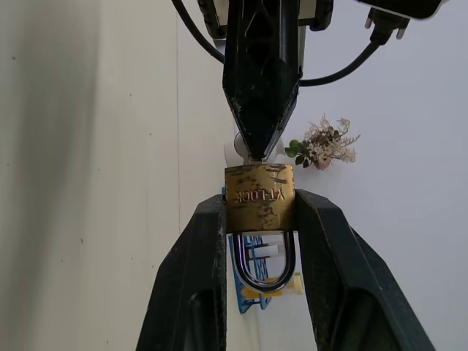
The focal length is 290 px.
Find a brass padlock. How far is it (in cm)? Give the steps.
Pixel: (259, 189)
Edge pixels: (225, 198), (294, 196)
Size in pixels = √((294 - 225)² + (198 - 196)²) = 69 px
Real size ≈ 2.3 cm
Distance from the camera = focal length × real size / size in pixels = 290 × 2.3 / 69 = 9.7 cm
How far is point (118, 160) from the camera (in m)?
0.24
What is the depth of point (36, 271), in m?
0.15
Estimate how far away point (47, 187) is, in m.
0.17
